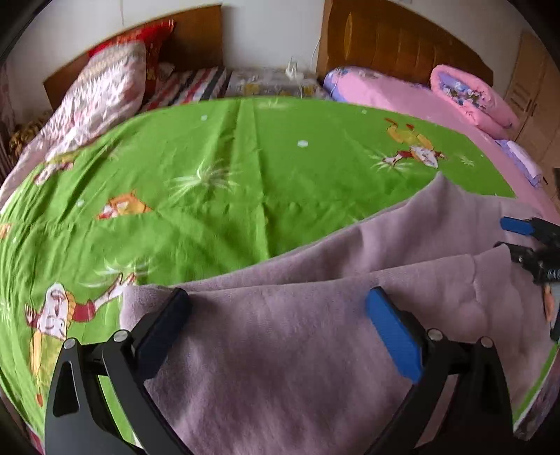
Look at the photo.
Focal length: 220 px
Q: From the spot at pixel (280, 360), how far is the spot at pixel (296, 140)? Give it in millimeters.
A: About 225mm, straight-line.
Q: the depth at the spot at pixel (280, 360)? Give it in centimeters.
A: Estimated at 9.1cm.
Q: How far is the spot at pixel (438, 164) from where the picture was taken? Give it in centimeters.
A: Approximately 24.8cm.
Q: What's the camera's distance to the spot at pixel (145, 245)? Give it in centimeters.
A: Around 14.8cm.
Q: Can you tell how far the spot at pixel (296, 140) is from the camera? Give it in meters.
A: The depth is 0.239m.
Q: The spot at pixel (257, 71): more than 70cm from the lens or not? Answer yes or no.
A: Yes
